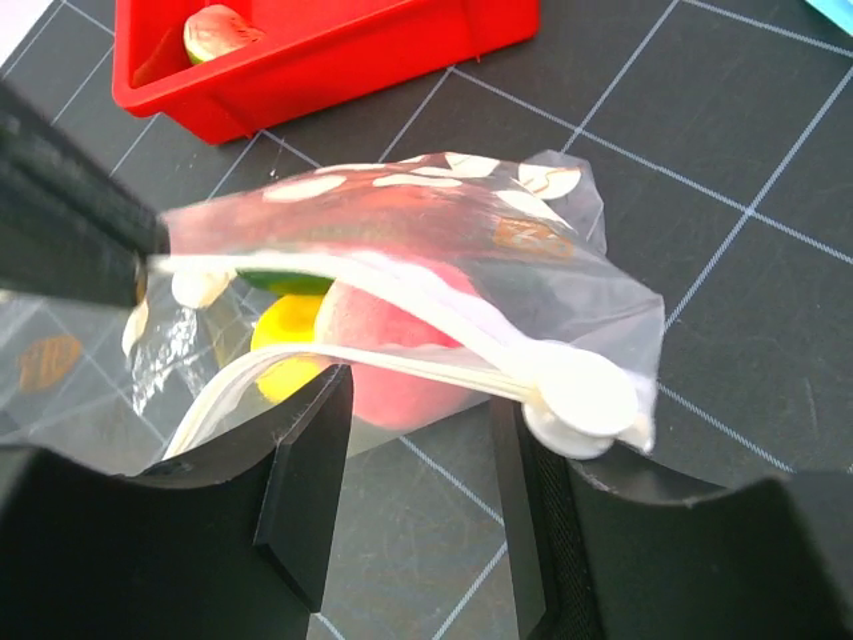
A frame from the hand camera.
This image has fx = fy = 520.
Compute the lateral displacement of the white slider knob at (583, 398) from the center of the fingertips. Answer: 27 millimetres to the right.
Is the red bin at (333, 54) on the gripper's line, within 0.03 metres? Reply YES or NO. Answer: NO
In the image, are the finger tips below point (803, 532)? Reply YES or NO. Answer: NO.
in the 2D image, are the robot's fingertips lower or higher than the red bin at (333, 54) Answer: Lower.
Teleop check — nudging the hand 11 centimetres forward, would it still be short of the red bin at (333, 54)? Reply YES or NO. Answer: YES
